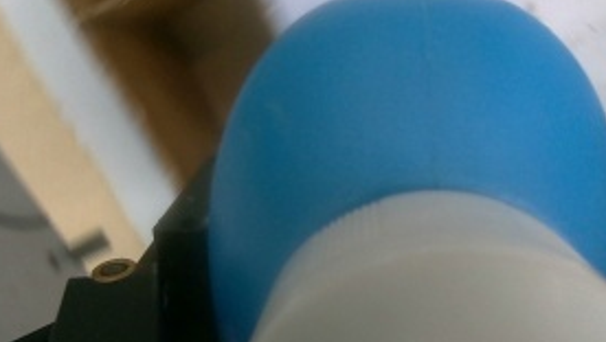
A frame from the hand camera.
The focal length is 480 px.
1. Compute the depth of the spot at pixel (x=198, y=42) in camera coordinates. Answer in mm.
419mm.
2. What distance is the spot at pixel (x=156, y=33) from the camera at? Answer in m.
Its depth is about 0.38m.
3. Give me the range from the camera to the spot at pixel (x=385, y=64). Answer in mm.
Somewhere near 80mm.
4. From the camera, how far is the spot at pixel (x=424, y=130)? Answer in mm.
The depth is 75mm.
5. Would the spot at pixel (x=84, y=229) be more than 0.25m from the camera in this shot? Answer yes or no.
Yes
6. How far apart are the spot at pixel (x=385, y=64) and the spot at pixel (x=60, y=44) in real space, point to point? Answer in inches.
Approximately 17in.
